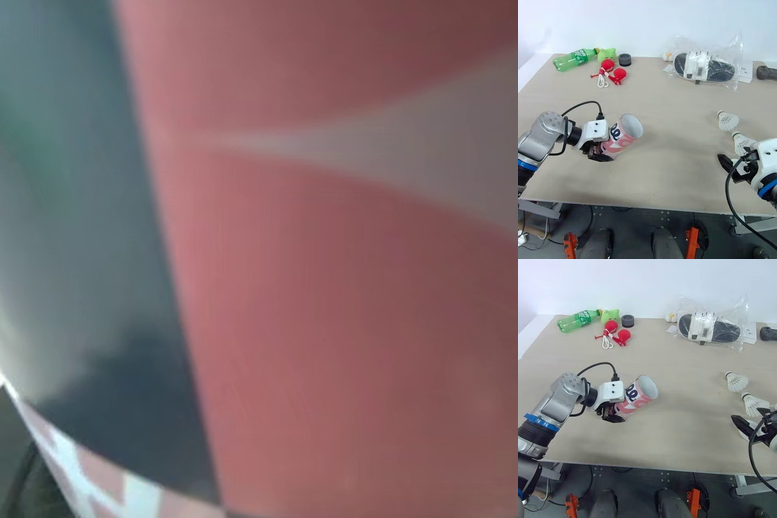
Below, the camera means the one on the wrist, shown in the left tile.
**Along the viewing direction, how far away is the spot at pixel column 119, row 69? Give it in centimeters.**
4.0 cm

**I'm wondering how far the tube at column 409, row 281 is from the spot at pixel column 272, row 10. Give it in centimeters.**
1.9 cm

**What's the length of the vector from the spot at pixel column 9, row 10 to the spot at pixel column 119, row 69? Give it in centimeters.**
0.8 cm

